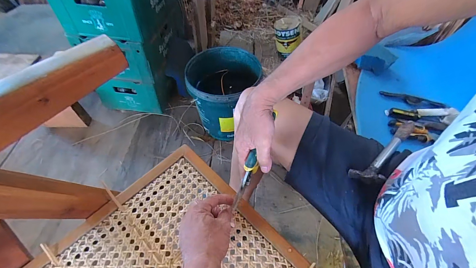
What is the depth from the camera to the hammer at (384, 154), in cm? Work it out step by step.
Opposite edges: (350, 177), (414, 122)
Physical span across the line of sight ≈ 16.9 cm
Span in pixels = √((414 - 350)² + (177 - 122)²) = 84 px
Focal length ≈ 230 px
Depth = focal length × physical span / span in pixels = 230 × 16.9 / 84 = 46.3 cm
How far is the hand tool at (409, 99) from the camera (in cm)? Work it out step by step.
Opposite edges: (378, 92), (446, 107)
Physical span across the line of sight ≈ 22.5 cm
Span in pixels = √((446 - 378)² + (107 - 92)²) = 70 px
Depth = focal length × physical span / span in pixels = 230 × 22.5 / 70 = 73.9 cm
